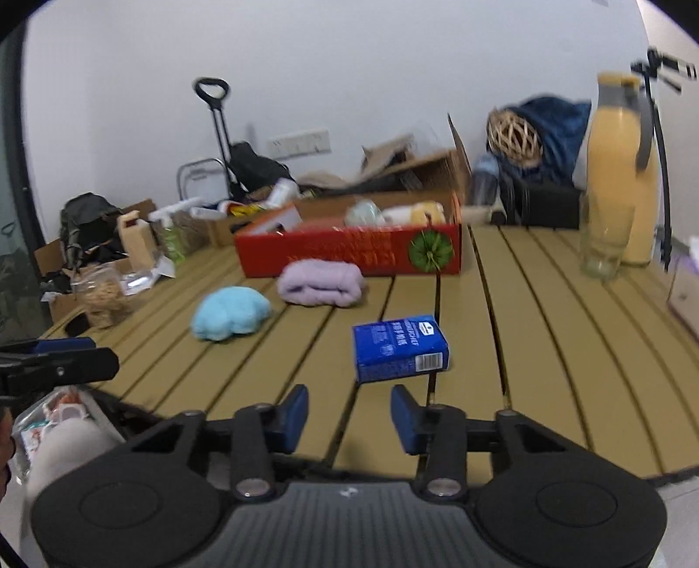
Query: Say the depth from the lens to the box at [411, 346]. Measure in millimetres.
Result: Around 249 millimetres.
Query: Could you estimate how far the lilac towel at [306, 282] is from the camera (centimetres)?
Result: The camera is 37.8 centimetres from the lilac towel at [306, 282].
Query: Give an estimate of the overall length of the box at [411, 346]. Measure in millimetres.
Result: Probably 72 millimetres.
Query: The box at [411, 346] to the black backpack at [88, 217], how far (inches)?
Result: 69.0 inches or so.
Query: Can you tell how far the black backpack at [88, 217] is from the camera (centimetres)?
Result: 119.3 centimetres or so.
